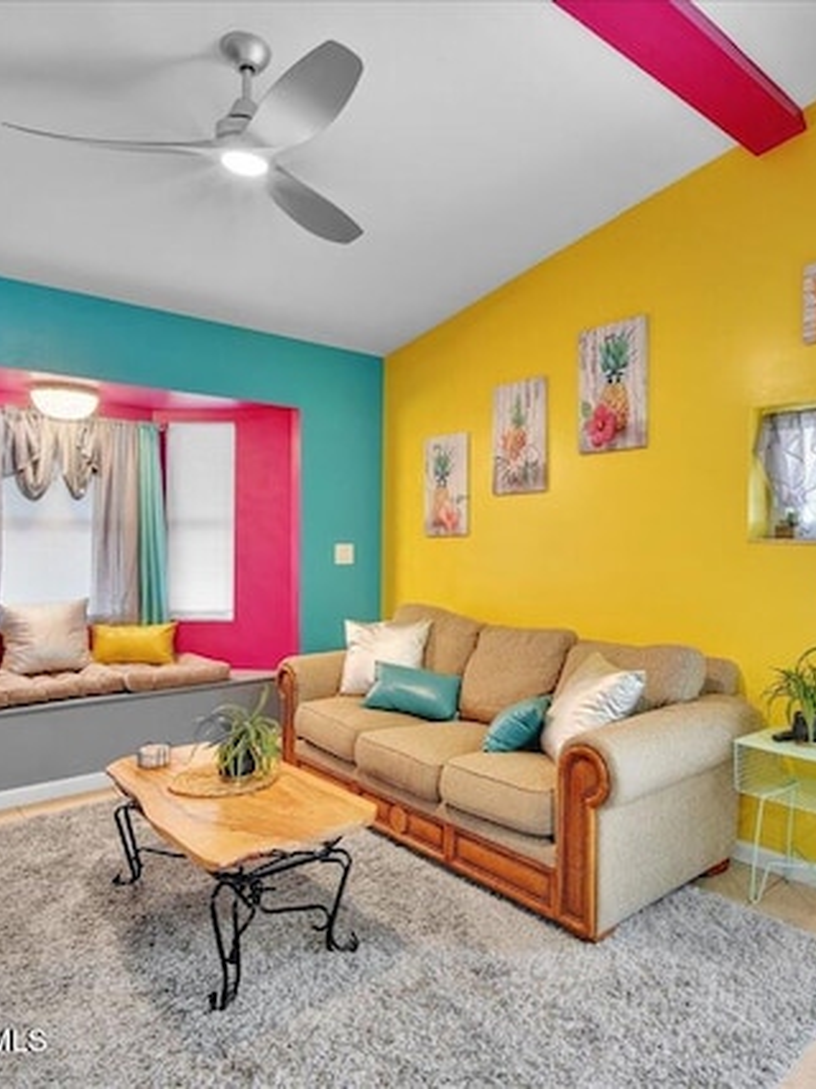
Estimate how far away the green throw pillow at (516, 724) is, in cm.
308.0
